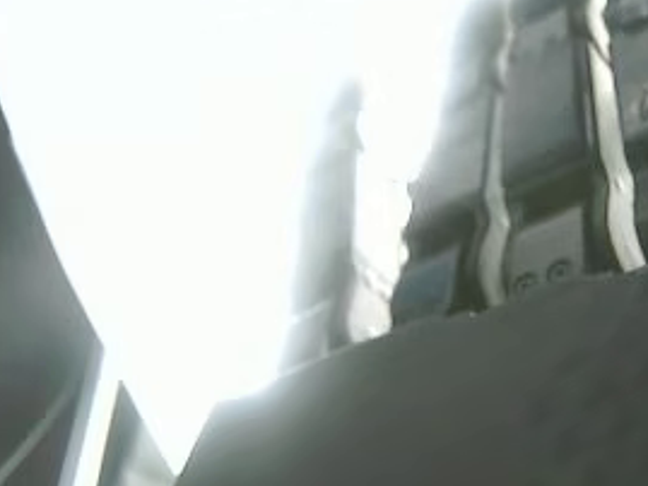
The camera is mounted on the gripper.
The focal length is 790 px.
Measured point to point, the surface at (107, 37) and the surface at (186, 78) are 6cm apart.
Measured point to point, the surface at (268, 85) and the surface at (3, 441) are 43cm apart.
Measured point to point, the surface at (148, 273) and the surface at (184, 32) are 20cm apart.
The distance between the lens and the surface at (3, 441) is 70cm.
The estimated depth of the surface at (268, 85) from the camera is 43cm.
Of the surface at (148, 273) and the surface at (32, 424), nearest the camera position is the surface at (148, 273).
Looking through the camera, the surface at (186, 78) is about 47cm away.
